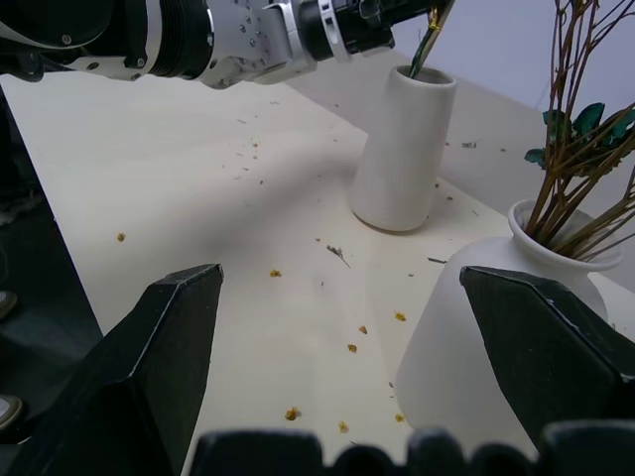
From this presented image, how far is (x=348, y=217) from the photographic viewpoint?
0.39 meters

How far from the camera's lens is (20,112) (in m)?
0.47

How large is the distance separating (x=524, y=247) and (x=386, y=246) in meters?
0.20

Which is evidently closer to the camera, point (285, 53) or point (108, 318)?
point (108, 318)

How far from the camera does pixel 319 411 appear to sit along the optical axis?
0.760 ft

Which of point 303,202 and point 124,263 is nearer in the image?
point 124,263

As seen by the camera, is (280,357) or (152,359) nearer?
(152,359)

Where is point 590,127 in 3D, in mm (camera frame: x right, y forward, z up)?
(108, 152, 43)

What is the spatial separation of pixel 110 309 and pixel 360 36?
0.27 meters

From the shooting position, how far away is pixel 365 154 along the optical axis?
0.35 meters

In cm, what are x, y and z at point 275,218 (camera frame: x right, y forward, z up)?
(-3.5, 37.1, 1.8)

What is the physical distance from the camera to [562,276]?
0.517ft

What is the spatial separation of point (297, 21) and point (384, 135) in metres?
0.11

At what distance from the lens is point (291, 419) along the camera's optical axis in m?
0.23

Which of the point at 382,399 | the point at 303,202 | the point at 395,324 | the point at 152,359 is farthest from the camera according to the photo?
the point at 303,202

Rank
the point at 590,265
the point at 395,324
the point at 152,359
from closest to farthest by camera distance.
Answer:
the point at 152,359 → the point at 590,265 → the point at 395,324

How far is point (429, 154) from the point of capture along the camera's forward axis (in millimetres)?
328

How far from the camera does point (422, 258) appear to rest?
1.160 feet

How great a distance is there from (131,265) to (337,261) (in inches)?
6.49

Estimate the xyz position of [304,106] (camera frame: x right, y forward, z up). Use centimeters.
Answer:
(-1.3, 59.4, 19.8)

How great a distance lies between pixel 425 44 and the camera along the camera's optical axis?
12.06 inches

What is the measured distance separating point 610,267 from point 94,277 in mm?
310
